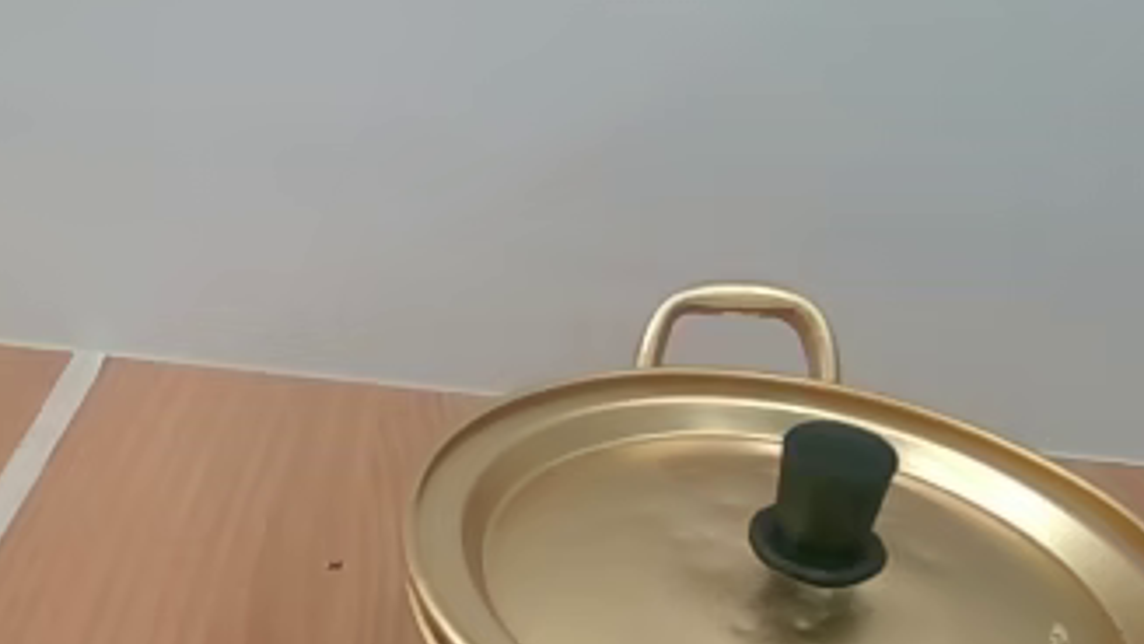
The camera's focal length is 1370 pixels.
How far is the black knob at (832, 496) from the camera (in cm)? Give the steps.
Real span ≈ 3.2 cm
Endpoints: (804, 582), (855, 429)
Span in pixels = √((855 − 804)² + (582 − 429)²) = 161 px
Distance = focal length × real span / span in pixels = 1370 × 3.2 / 161 = 27.2 cm
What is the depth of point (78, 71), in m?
0.452
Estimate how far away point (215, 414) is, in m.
0.473
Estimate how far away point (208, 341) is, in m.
0.501
